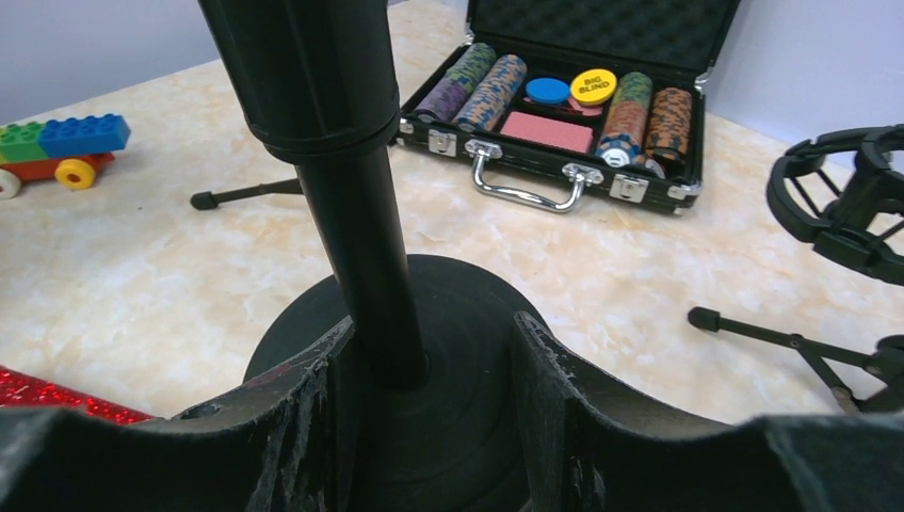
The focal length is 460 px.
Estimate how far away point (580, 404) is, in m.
0.076
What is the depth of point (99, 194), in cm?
43.4
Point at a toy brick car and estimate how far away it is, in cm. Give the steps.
Pixel: (58, 144)
Edge pixels: (60, 122), (67, 186)
Size in the image = √((67 − 60)² + (186 − 122)²) = 64 px
Physical size ≈ 5.8 cm
Depth = focal length × physical size ÷ size in the image = 460 × 5.8 ÷ 64 = 41.7 cm
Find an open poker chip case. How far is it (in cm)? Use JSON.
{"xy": [565, 101], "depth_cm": 52.9}
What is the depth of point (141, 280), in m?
0.365
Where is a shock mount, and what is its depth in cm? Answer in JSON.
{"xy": [842, 204], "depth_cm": 18.5}
